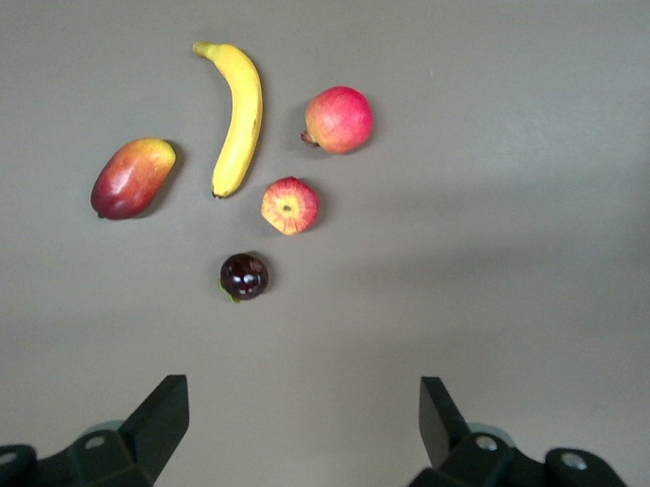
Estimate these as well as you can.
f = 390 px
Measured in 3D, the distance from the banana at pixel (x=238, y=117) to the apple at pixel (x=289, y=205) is 124 mm.
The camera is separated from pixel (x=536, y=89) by 499 mm.
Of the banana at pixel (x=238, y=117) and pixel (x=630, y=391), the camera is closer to the banana at pixel (x=238, y=117).
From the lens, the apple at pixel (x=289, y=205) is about 457 mm away.
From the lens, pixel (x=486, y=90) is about 499 mm away.
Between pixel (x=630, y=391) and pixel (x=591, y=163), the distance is 330 mm.
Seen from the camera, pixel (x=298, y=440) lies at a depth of 569 mm.
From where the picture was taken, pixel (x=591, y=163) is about 513 mm away.
